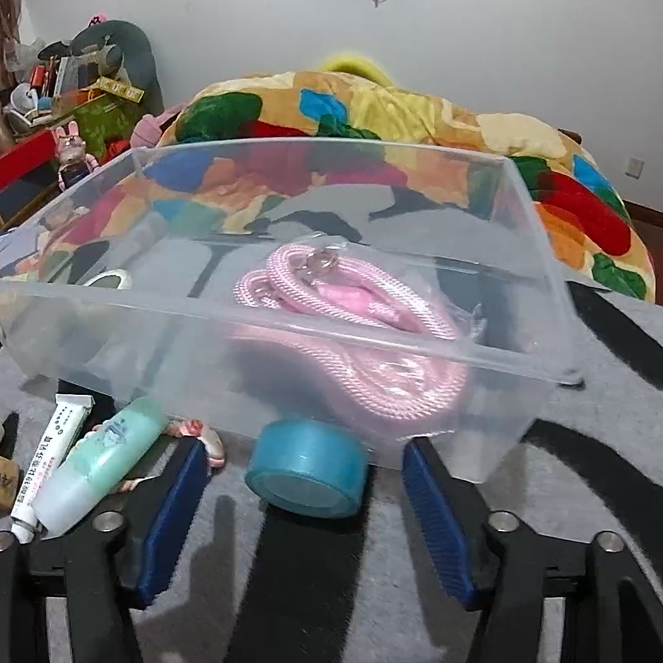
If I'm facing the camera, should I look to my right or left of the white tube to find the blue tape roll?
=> left
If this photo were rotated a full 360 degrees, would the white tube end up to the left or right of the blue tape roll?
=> left
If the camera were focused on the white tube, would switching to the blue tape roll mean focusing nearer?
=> yes
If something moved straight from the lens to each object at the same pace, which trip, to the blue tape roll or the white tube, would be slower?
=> the white tube
